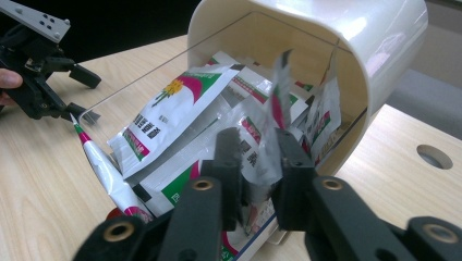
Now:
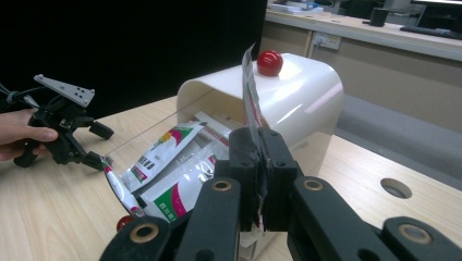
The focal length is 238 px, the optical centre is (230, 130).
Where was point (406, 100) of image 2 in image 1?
[424, 56]
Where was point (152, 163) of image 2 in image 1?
[155, 128]
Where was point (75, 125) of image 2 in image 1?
[49, 69]
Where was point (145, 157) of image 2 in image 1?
[144, 116]
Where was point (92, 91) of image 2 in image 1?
[66, 22]
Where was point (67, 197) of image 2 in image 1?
[45, 159]
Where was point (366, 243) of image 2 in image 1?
on the gripper
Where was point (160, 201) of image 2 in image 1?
[173, 191]
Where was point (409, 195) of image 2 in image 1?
[449, 165]
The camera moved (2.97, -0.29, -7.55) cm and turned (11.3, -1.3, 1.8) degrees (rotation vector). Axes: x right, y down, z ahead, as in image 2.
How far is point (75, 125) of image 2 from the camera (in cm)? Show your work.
Match in image 1: (49, 69)
Lens distortion: small
With the camera's turn undone = (49, 69) rotated by (-11.3, 1.3, -1.8) degrees = (61, 123)
Disparity in x = 61 - 75 = -14 px
Pixels from centre = 61 - 230 = -169 px
Depth = (focal length * move right - pixels from centre * move ahead) / disparity = (238 * 2.97 - (-169) * (-7.55)) / (-14) = (706.86 - 1275.95) / (-14) = -569.09 / (-14) = 40.6 cm
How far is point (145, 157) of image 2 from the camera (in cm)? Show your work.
Match in image 1: (144, 116)
Lens distortion: small
With the camera's turn undone = (144, 116) rotated by (-11.3, 1.3, -1.8) degrees = (150, 166)
Disparity in y = 166 - 157 = 9 px, too small to triangulate
Depth: about 22.3 cm
